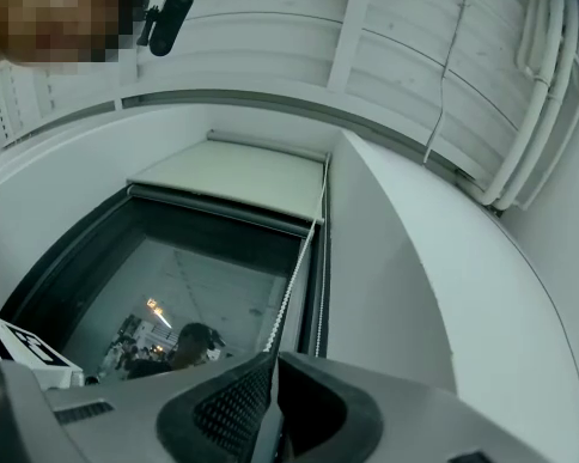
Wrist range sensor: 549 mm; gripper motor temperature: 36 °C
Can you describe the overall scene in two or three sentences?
The camera looks up at a dark-framed window set into a white wall, with a pale roller blind partly lowered and a beaded chain hanging beside it. Above is a white ceiling, with pipes running along the right side. Part of a grey gripper with dark jaws fills the bottom of the view.
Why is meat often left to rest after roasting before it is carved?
Resting helps the meat hold on to its juices when it is cut.
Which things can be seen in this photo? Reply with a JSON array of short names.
["window", "roller blind", "beaded chain", "pipes", "white ceiling", "white wall", "gripper"]
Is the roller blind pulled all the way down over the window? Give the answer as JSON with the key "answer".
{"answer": "no"}
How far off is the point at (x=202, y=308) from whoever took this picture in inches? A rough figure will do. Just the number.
13
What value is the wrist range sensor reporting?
549 mm
